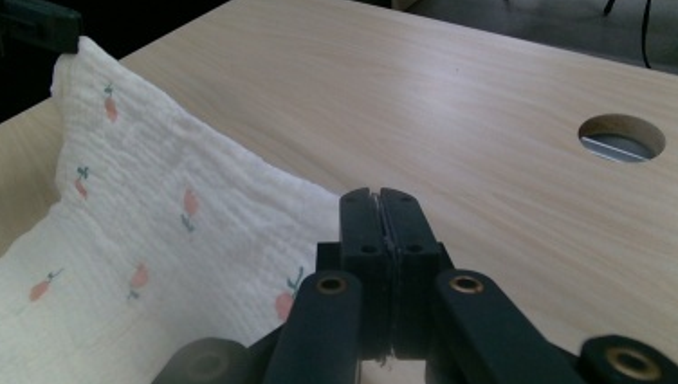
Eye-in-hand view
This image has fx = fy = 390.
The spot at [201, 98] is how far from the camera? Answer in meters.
~0.412 meters
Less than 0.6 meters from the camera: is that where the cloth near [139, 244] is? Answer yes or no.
Yes
